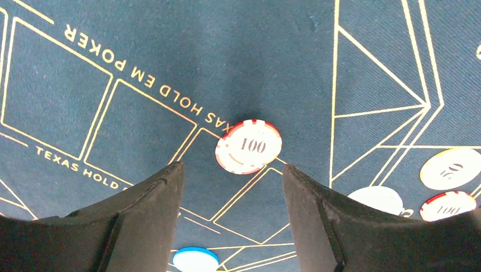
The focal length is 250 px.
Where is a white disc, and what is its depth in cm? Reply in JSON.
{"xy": [379, 198], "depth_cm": 20.7}
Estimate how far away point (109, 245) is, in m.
0.064
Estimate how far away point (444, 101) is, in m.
0.156
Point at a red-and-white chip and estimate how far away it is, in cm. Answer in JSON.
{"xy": [253, 138], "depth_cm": 17.2}
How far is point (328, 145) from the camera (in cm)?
18.0
